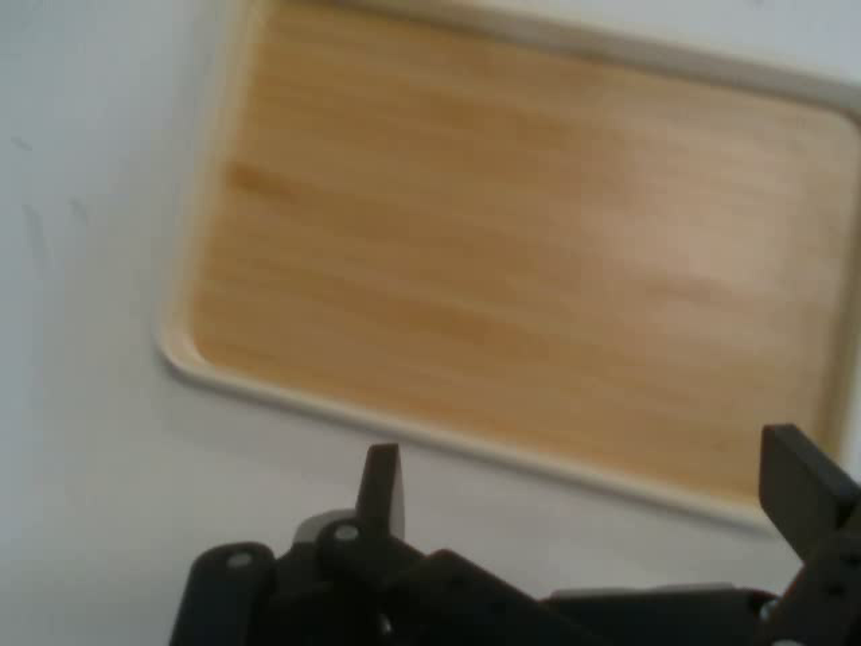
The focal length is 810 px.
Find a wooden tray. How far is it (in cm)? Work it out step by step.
Position in the image: (526, 256)
Endpoints: (221, 171), (834, 329)
Size in the image = sqrt((834 - 221)**2 + (329 - 171)**2) = 633 px
Real size ~ 28.4 cm
Distance = focal length * real size / size in the image = 810 * 28.4 / 633 = 36.3 cm
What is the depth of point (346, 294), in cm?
37.4
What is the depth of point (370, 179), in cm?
37.8
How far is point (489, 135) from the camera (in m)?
0.376
